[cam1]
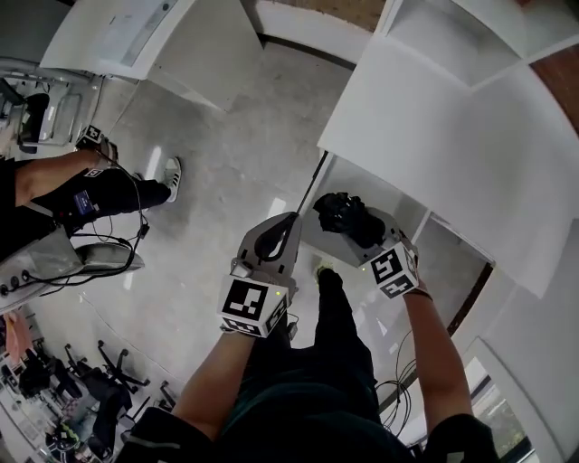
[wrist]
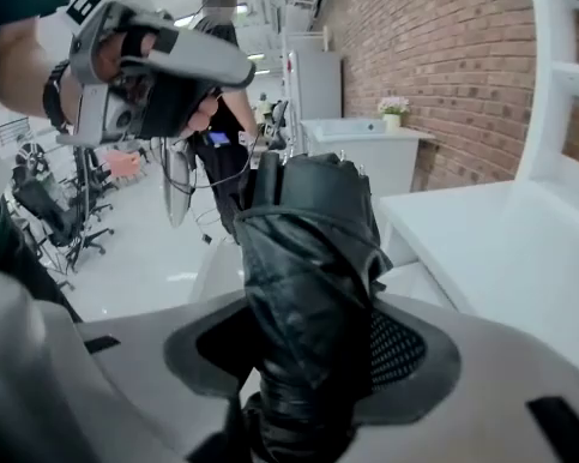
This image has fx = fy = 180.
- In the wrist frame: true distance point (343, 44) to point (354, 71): 50.9 cm.
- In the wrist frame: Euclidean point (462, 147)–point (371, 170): 44.8 cm.
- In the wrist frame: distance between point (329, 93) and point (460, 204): 214.2 cm.
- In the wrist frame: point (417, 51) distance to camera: 51.9 cm.
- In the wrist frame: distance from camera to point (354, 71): 127.9 cm.
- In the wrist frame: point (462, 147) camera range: 50.9 cm.
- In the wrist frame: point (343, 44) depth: 129.4 cm.
